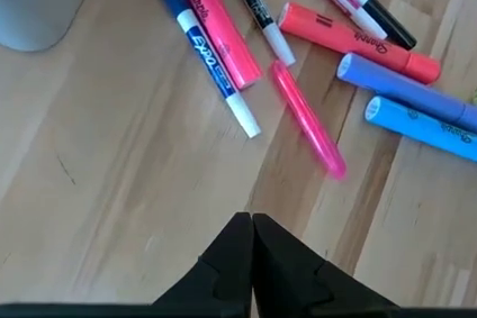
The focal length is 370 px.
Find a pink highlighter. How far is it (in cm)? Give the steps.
Position in the image: (324, 144)
Edge pixels: (273, 63), (344, 177)
Span in the image = √((344 − 273)² + (177 − 63)²) = 134 px
Physical span ≈ 8.9 cm
Depth = focal length × physical span / span in the image = 370 × 8.9 / 134 = 24.6 cm
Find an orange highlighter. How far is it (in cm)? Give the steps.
Position in the image: (302, 21)
Edge pixels: (281, 13), (438, 77)
Span in the image = √((438 − 281)² + (77 − 13)²) = 170 px
Physical span ≈ 11.9 cm
Depth = focal length × physical span / span in the image = 370 × 11.9 / 170 = 25.9 cm
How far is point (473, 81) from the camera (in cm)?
27.6
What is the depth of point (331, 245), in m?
0.244
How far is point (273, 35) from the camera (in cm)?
23.9
